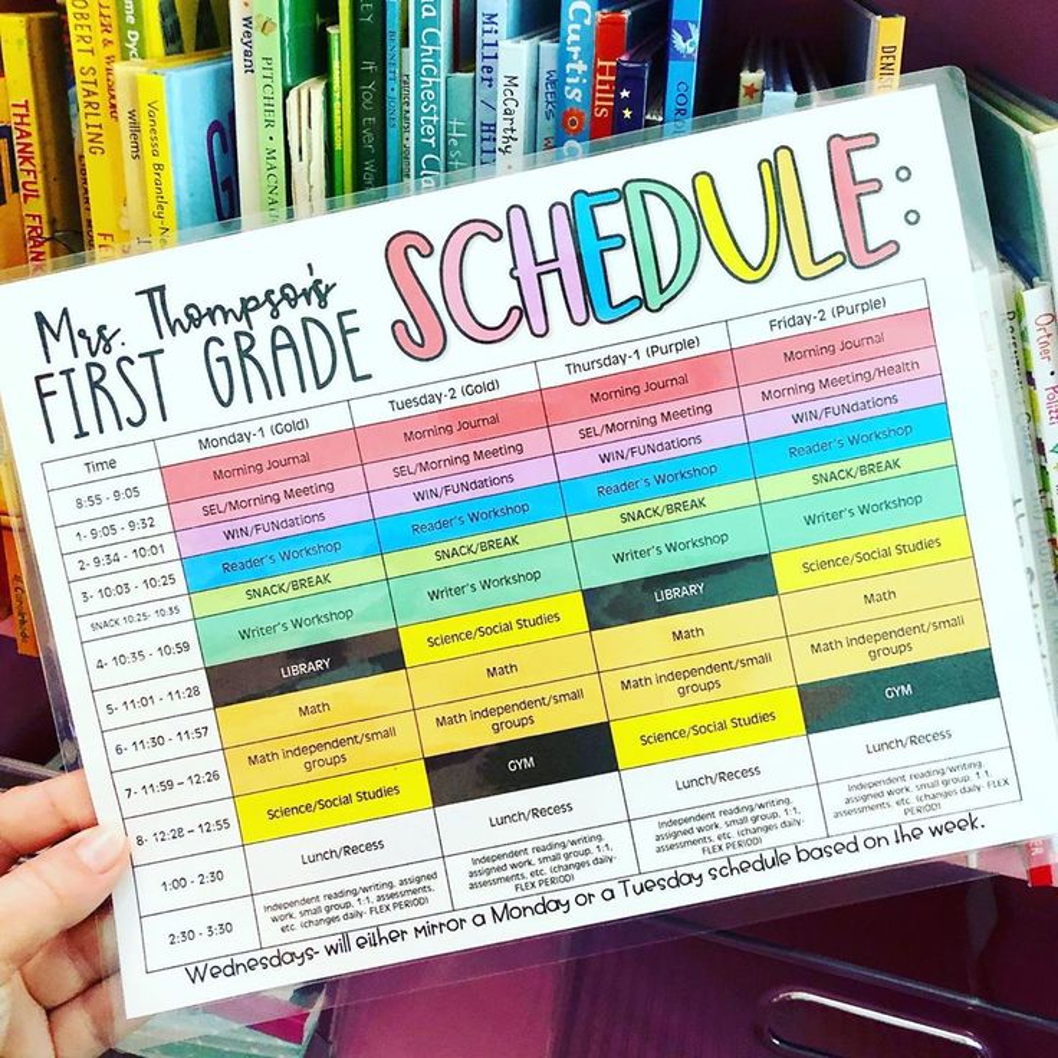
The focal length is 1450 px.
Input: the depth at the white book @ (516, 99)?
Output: Roughly 0.667m.
